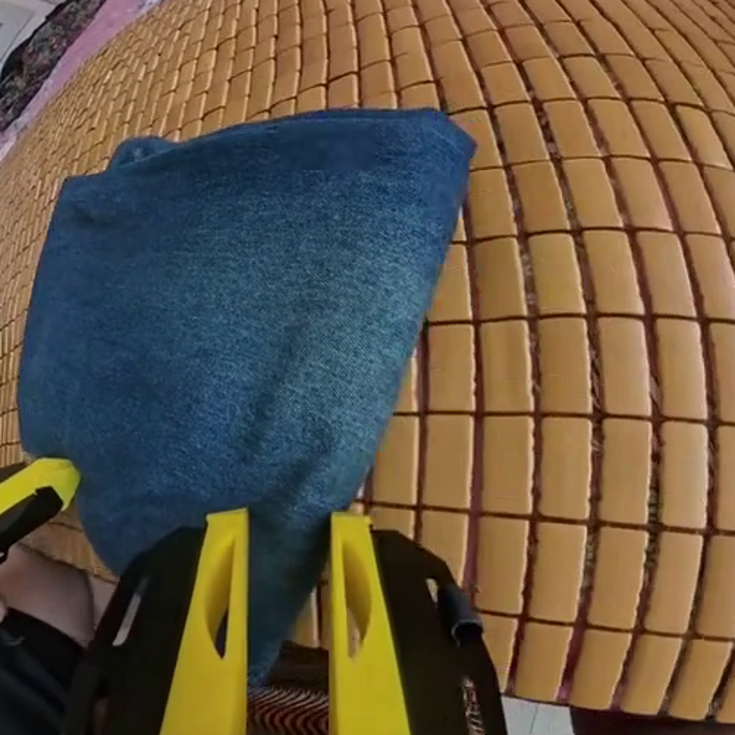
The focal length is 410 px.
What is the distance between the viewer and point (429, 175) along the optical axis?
0.152 m

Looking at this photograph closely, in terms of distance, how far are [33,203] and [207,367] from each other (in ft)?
1.608

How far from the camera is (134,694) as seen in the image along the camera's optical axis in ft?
0.150

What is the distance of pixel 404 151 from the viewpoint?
0.153m

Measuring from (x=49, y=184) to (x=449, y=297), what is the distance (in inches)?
20.11

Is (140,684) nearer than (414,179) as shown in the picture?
Yes

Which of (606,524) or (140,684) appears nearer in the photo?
(140,684)

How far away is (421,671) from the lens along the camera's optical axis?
0.061m

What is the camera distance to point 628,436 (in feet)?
0.408

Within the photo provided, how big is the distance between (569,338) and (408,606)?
108mm

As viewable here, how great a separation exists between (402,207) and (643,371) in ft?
0.319

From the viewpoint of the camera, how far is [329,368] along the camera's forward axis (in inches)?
5.61

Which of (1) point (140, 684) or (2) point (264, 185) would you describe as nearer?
(1) point (140, 684)

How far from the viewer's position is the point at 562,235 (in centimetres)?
15.1

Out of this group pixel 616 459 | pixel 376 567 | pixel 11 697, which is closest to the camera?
pixel 376 567

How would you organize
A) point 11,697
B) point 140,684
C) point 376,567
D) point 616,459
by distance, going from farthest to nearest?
point 11,697 → point 616,459 → point 376,567 → point 140,684

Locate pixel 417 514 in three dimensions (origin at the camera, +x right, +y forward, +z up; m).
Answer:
(0.019, 0.145, -0.052)

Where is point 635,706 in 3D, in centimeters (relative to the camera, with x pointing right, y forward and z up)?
(10.1, 9.4, -10.1)

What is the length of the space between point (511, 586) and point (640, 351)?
9.1 cm

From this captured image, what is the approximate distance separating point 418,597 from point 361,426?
0.068m

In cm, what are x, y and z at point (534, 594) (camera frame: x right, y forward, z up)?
(6.0, 12.1, -7.1)

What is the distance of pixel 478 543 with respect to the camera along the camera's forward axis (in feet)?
0.436

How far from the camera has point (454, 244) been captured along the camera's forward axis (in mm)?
168
